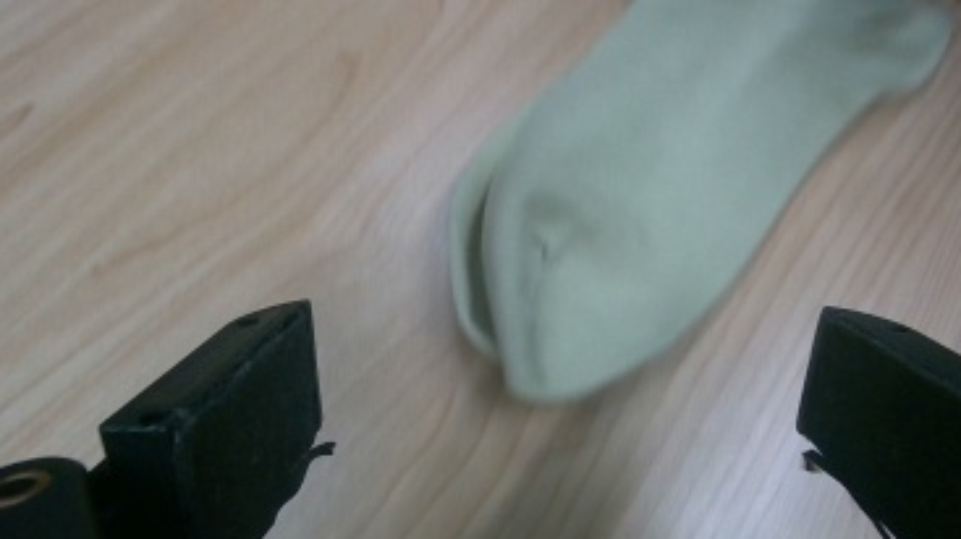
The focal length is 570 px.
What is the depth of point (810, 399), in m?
0.093
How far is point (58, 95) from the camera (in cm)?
17.2
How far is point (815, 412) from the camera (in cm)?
9.2
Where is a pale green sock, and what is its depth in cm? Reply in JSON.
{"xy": [621, 197], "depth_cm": 16.7}
